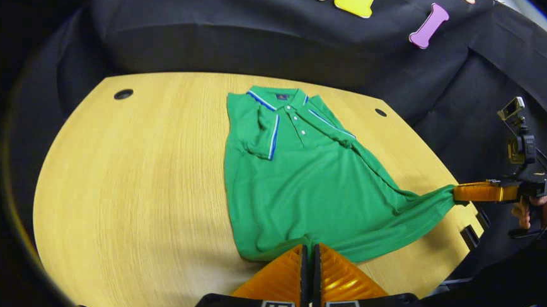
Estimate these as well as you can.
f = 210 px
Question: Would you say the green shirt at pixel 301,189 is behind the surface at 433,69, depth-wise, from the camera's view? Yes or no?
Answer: no

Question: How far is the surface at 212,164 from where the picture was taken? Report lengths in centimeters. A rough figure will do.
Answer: Around 30 centimeters.

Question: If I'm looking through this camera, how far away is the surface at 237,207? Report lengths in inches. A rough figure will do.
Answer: 10 inches, roughly.

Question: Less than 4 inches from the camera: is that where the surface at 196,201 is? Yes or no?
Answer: no

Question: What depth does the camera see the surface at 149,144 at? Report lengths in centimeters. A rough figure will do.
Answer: The camera is 30 centimeters from the surface at 149,144.

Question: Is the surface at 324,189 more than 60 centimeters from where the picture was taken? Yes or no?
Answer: no

